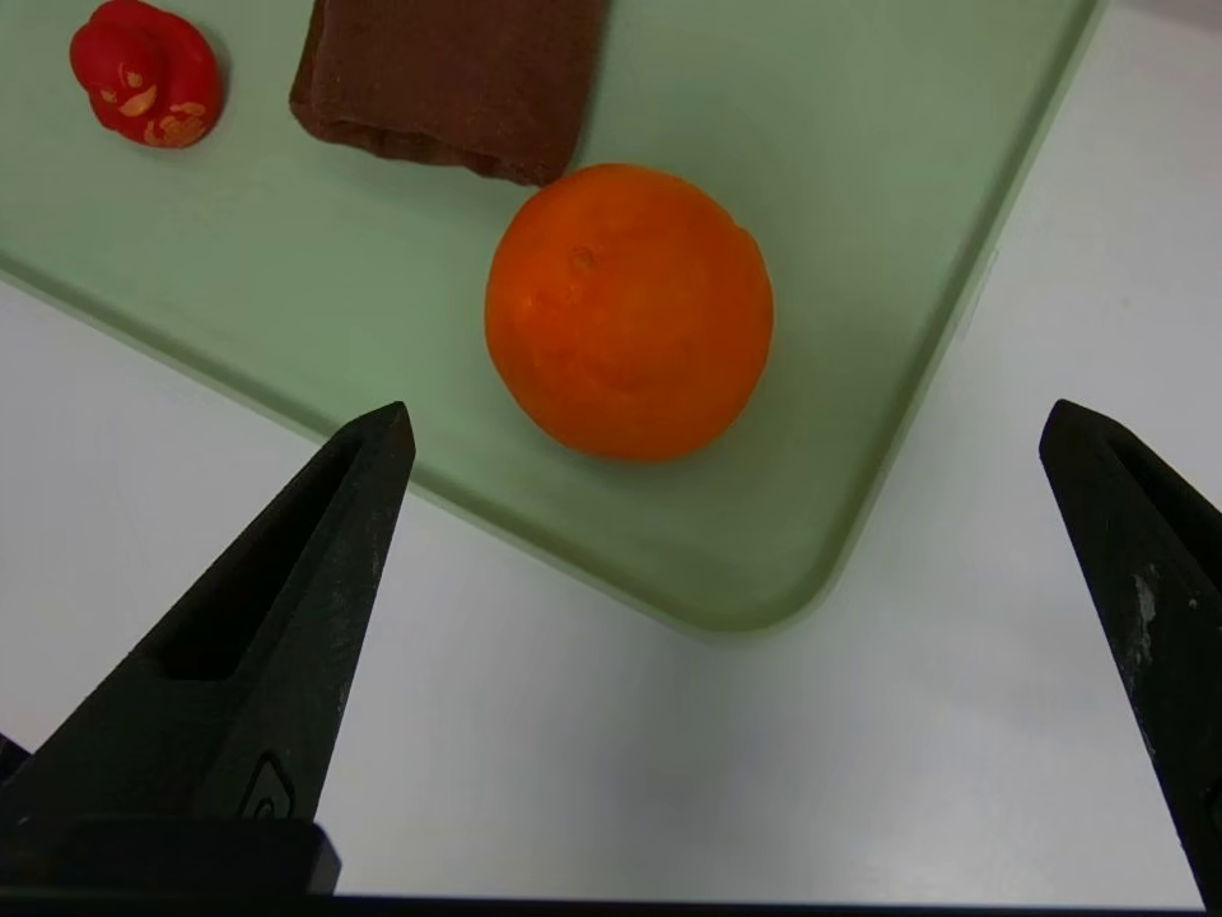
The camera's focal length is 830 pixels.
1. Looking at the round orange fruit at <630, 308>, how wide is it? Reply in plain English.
My estimate is 72 mm.
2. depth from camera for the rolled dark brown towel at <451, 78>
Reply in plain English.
Around 225 mm.
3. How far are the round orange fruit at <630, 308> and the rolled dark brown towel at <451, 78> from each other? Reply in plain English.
It's about 93 mm.
